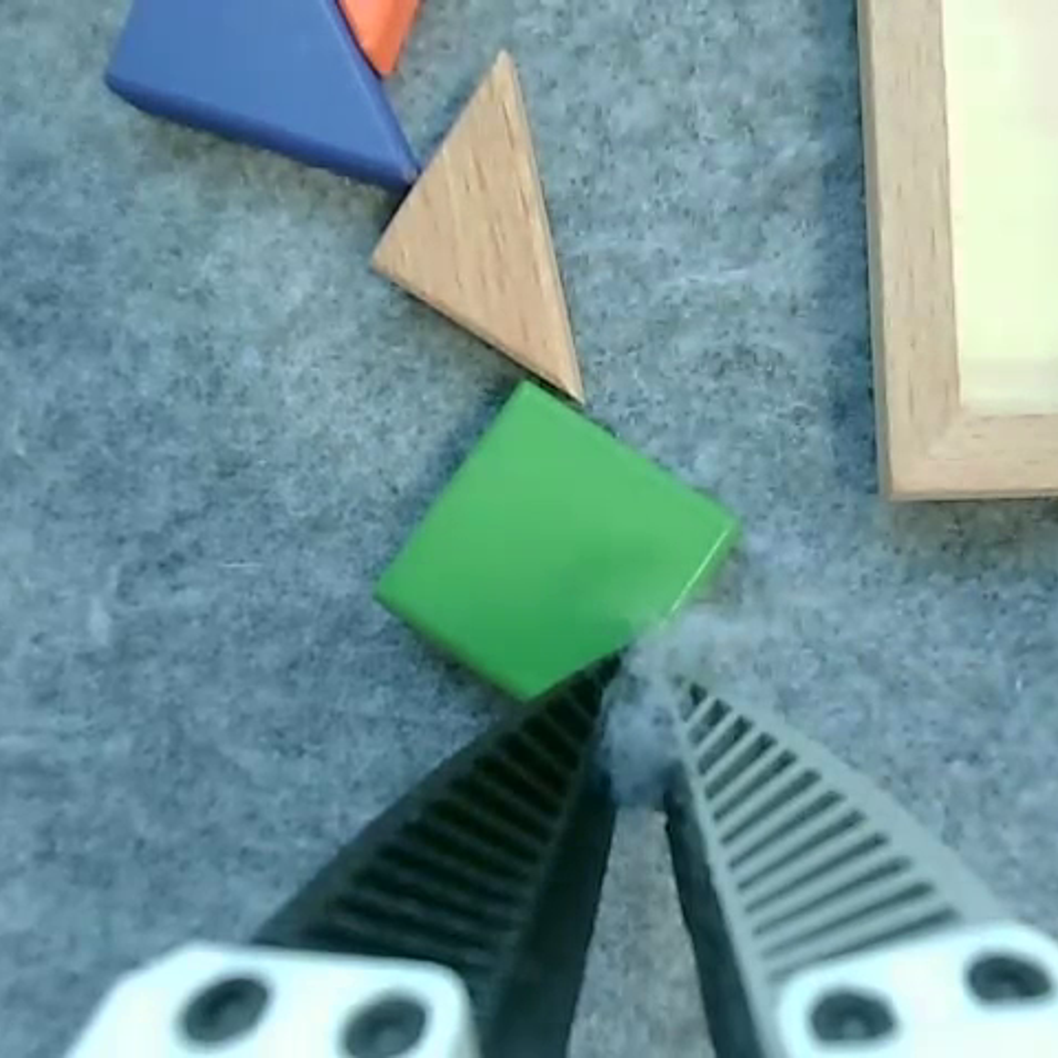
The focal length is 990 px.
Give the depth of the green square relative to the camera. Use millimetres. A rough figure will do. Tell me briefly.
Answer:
It's about 129mm away.
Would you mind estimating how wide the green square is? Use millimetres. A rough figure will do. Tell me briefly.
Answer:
Approximately 33mm.
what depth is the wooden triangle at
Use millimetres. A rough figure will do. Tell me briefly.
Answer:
Around 134mm.
